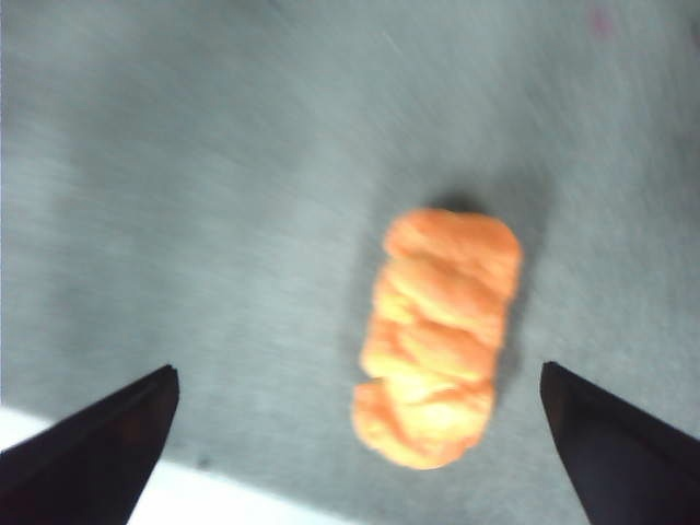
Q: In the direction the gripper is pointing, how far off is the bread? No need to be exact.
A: 0.08 m
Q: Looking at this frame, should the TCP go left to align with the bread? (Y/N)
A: N
